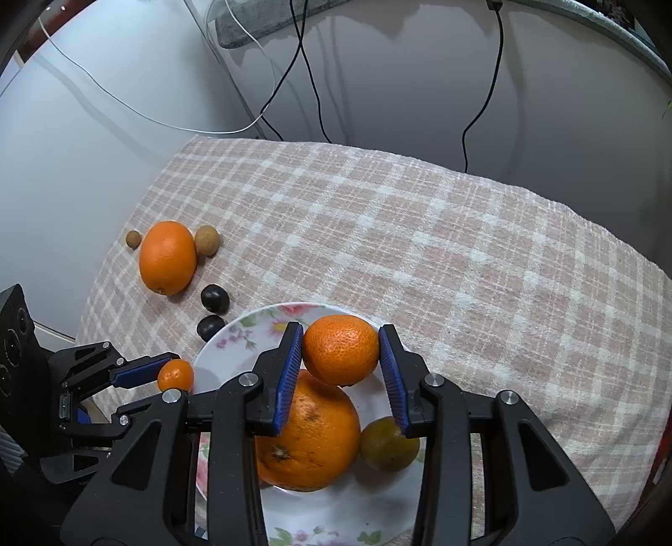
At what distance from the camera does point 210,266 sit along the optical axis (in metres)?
0.240

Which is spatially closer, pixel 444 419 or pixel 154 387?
pixel 444 419

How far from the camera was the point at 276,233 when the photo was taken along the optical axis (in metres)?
0.235

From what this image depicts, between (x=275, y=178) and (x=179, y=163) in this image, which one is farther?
(x=179, y=163)

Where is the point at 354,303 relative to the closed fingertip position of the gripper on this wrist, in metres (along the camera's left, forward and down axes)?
(-0.011, 0.059, -0.009)

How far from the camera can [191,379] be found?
0.134m

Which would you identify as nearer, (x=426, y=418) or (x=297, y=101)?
(x=426, y=418)

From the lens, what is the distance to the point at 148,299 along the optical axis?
0.244 m

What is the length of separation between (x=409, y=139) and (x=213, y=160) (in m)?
0.312

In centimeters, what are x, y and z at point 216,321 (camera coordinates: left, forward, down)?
(10.1, 19.5, 4.6)

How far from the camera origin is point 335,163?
25.7cm

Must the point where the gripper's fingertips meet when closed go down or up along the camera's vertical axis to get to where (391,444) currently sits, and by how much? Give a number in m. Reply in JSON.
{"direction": "down", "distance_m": 0.051}

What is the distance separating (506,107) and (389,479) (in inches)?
15.90

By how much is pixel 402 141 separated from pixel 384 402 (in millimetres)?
398

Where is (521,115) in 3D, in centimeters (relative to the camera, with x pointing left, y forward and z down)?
(-24.1, 23.3, -19.8)

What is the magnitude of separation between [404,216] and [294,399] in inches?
6.40

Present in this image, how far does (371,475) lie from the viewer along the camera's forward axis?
0.398 ft

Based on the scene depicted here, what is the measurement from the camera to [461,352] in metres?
0.153

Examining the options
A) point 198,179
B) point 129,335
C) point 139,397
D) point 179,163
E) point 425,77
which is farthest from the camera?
point 179,163

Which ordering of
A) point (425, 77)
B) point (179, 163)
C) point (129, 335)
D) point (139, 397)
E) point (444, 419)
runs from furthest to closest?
point (179, 163) > point (425, 77) > point (129, 335) > point (139, 397) > point (444, 419)

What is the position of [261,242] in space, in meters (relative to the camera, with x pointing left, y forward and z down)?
(0.071, 0.234, -0.022)

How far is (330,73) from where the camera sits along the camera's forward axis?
0.330m

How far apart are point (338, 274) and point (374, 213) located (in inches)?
2.44

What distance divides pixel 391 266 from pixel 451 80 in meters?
0.272

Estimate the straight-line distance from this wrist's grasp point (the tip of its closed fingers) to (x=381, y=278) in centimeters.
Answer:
7.5

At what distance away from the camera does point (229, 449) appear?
1.90 inches

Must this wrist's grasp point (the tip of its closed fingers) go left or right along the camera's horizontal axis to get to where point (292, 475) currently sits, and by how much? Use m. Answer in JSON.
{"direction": "left", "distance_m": 0.023}
